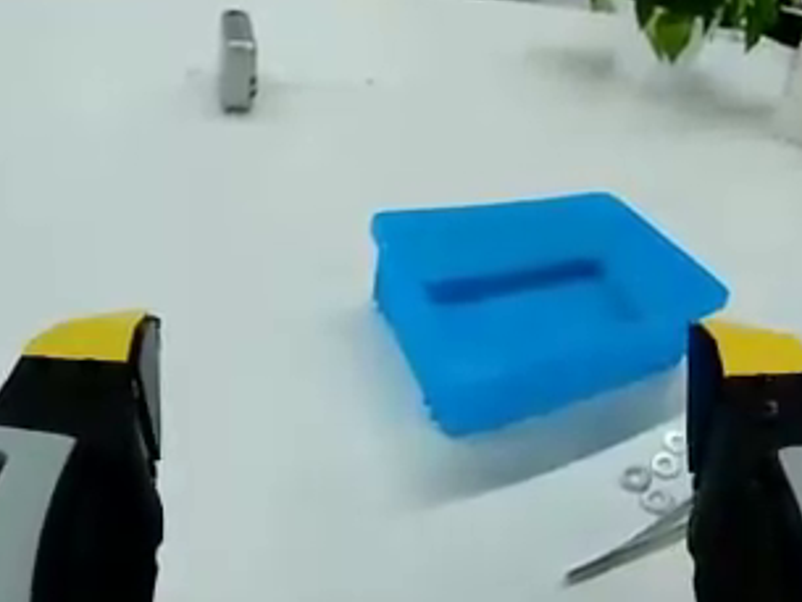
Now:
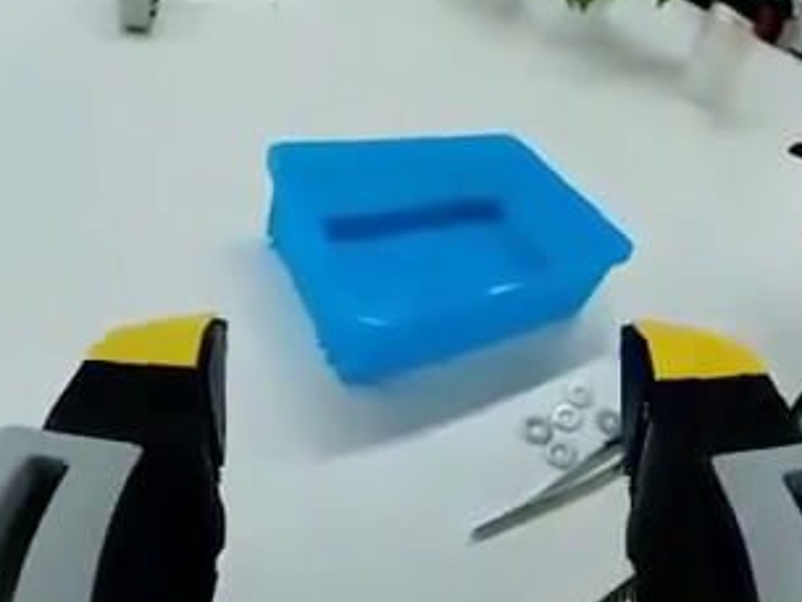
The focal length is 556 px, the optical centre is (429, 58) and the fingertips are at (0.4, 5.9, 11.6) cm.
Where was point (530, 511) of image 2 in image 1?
[625, 554]
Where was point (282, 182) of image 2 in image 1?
[386, 250]
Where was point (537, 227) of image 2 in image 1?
[636, 282]
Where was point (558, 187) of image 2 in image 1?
[656, 241]
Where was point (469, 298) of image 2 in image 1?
[566, 351]
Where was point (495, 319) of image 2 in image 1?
[592, 371]
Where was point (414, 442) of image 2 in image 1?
[515, 491]
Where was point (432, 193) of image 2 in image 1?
[533, 254]
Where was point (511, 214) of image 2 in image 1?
[611, 270]
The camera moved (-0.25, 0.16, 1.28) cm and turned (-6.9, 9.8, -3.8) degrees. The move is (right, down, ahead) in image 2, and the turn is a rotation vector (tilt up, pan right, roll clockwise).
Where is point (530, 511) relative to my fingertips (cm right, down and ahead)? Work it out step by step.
Same point in image 1: (625, 554)
Lens distortion: too large to triangulate
Depth: about 16.6 cm
Right of the camera: about 4.0 cm
Down from the camera: about 18.2 cm
Offset = (right, down, depth) - fingertips = (4.0, 18.2, 16.6) - (0.4, 5.9, 11.6) = (3.6, 12.3, 5.0) cm
Would closing now pinch that exact spot? no
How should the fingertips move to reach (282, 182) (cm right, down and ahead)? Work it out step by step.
Same point in image 1: (386, 250)
Lens distortion: small
With the camera's turn undone = (386, 250) rotated by (6.9, -9.8, 3.8) degrees = (281, 176)
Disparity in y = 176 - 182 = -6 px, too small to triangulate
Depth: about 24.7 cm
Right of the camera: about -6.8 cm
Down from the camera: about 5.8 cm
Offset = (right, down, depth) - fingertips = (-6.8, 5.8, 24.7) - (0.4, 5.9, 11.6) = (-7.2, -0.1, 13.1) cm
Would closing now pinch that exact spot? no
